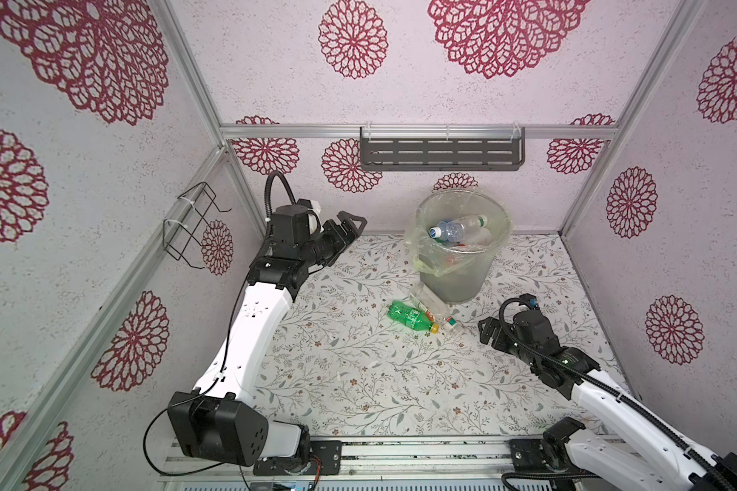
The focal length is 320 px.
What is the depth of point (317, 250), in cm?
62.6
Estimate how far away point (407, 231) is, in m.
0.913
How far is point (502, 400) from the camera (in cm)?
84.5
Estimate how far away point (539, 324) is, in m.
0.603
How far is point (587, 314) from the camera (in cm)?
101.1
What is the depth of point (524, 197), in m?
1.165
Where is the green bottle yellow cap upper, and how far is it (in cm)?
(416, 319), 93.1 cm
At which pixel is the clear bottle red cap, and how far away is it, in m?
(479, 237), 0.937 m
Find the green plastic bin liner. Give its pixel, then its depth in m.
(431, 255), 0.858 m
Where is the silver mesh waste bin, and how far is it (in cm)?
(461, 273), 95.6 cm
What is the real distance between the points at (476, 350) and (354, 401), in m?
0.373
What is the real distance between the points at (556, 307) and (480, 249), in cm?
41.5
